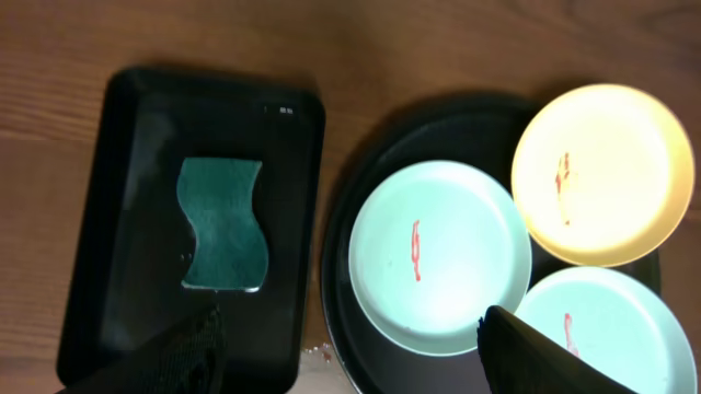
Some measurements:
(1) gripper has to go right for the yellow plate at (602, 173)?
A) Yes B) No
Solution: A
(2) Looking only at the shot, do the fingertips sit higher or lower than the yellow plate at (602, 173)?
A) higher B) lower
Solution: B
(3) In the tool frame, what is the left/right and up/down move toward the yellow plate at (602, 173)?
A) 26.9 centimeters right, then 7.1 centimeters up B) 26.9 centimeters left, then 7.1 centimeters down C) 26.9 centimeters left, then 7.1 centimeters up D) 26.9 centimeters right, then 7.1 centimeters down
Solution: D
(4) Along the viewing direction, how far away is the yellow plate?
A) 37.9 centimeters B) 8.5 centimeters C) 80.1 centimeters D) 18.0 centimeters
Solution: A
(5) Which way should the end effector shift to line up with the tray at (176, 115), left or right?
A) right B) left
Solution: B
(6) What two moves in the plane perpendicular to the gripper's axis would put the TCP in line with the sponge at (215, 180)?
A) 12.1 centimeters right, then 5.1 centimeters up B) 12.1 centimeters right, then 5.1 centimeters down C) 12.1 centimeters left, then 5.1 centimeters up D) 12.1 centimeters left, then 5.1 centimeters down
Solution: D
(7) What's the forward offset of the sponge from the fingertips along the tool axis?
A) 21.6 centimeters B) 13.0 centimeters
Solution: A
